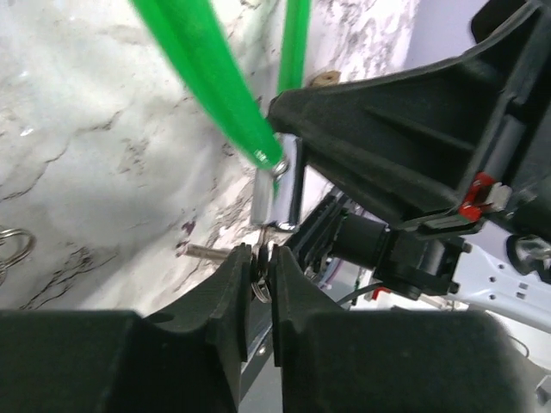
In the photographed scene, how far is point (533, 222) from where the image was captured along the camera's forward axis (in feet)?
0.487

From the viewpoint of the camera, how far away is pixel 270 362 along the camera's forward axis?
0.392 meters

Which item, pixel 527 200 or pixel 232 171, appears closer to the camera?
pixel 527 200

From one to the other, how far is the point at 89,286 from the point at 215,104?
9.5 cm

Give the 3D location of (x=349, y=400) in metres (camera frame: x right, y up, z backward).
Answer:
(0.007, -0.018, -0.032)

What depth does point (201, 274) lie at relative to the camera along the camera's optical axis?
197mm

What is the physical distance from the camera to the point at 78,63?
0.318 feet

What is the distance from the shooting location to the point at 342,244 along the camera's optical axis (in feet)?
1.387

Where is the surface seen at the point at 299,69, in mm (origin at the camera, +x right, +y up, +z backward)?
(9, 65, -153)

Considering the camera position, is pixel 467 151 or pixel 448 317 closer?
pixel 448 317

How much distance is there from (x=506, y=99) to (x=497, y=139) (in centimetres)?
1.6

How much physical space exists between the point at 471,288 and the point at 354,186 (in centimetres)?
26.9

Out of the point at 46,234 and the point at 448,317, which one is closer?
the point at 448,317

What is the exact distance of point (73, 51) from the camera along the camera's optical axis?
0.094m

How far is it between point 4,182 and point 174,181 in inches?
2.62

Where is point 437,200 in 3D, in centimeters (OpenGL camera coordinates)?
(6.1, 0.4, -12.8)

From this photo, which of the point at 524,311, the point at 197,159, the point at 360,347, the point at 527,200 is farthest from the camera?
the point at 524,311

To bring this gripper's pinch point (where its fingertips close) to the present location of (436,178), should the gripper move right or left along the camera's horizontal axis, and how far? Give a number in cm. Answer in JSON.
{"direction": "right", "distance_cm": 7.1}

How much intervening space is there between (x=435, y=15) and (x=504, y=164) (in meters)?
0.500

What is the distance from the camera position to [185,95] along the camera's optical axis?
0.139 meters

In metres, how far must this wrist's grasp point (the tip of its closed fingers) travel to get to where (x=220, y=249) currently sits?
0.066

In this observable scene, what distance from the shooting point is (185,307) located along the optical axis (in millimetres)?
80

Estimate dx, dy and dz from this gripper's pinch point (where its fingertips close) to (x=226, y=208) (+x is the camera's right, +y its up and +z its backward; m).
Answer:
(-0.023, 0.020, -0.049)

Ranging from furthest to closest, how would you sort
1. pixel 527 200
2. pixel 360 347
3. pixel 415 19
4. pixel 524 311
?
pixel 415 19 > pixel 524 311 > pixel 527 200 > pixel 360 347

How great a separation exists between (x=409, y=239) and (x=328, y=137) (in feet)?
0.928

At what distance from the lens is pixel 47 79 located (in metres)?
0.091

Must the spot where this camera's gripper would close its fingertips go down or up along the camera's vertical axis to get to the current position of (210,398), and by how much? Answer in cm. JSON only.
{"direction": "down", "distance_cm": 2.6}
